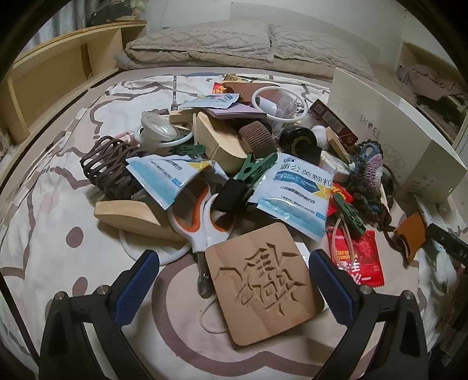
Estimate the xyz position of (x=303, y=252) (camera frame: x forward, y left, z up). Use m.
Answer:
(0.121, -0.053, -0.040)

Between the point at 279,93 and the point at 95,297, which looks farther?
the point at 279,93

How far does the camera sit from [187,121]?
0.699 ft

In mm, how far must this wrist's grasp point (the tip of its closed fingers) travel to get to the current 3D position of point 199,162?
66

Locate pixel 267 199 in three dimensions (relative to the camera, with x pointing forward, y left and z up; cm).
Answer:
(13.5, -2.7, -0.2)

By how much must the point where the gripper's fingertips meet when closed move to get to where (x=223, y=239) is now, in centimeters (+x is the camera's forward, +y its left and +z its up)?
(0.4, 0.6, 0.2)

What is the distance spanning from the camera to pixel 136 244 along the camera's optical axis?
0.418 feet

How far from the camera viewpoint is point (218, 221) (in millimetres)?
142

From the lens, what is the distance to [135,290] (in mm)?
72

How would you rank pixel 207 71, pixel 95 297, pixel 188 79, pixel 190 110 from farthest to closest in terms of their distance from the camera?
pixel 207 71 > pixel 188 79 > pixel 190 110 > pixel 95 297

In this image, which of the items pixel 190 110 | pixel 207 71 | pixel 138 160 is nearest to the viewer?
pixel 138 160

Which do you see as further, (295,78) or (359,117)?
(295,78)

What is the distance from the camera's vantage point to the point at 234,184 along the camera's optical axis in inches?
5.52

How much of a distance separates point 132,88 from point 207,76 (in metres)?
0.21

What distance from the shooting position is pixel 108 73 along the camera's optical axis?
1.700ft

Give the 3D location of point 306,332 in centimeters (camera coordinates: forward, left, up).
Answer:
(9.2, -5.2, -9.5)

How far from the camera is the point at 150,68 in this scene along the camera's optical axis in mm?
552

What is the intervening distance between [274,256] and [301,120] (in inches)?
7.45

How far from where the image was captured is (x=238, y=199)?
0.447ft

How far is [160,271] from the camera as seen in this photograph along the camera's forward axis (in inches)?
4.57

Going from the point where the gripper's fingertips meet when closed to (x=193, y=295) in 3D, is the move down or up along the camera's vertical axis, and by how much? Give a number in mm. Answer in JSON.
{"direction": "down", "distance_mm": 33}

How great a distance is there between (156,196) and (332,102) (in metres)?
0.36

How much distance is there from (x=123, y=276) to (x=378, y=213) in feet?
0.75

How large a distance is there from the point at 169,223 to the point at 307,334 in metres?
0.13

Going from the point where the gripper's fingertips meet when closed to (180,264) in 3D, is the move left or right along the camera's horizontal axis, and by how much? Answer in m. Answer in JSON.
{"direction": "left", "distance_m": 0.037}

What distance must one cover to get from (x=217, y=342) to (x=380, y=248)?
0.17 metres

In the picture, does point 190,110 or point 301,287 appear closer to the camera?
point 301,287
